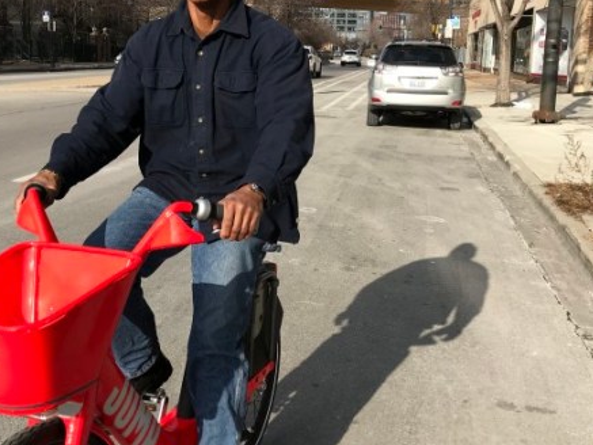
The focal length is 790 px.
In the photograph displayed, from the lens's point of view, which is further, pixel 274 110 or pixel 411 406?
pixel 411 406

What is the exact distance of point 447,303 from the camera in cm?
529

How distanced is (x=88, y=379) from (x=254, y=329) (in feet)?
3.16

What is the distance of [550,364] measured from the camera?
4.29 m

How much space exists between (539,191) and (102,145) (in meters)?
6.95

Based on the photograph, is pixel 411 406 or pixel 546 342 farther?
pixel 546 342

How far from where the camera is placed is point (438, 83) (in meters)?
15.3

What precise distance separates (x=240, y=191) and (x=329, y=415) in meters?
1.78

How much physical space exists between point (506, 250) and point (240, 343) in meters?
4.59

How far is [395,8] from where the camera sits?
79649 millimetres

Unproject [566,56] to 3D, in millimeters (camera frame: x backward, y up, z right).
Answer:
(-28807, 6026, 9786)

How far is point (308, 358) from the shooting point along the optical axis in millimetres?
4261

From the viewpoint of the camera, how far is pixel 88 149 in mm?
2643

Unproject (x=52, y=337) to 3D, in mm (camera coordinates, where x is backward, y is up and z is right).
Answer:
(-1610, -233, -497)

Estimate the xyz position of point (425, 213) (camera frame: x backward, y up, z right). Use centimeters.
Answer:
(-804, 9, 131)

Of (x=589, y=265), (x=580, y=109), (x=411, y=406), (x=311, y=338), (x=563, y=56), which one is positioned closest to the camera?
(x=411, y=406)

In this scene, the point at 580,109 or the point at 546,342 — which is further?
the point at 580,109

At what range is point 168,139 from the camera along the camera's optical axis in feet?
8.93

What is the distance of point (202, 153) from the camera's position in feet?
8.66

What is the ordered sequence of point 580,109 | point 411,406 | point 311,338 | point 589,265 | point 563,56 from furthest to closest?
point 563,56 > point 580,109 > point 589,265 > point 311,338 > point 411,406

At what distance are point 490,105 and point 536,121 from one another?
5.33 metres

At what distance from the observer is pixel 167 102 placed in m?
2.66

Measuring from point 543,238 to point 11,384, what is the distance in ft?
20.5
